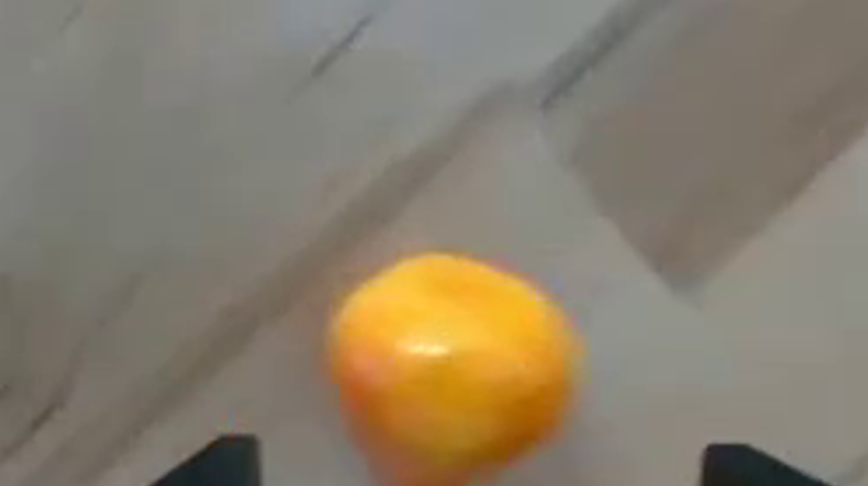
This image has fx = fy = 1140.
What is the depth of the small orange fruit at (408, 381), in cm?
14.0
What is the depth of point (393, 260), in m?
0.162
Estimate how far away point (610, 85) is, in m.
0.166
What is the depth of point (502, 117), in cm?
16.3
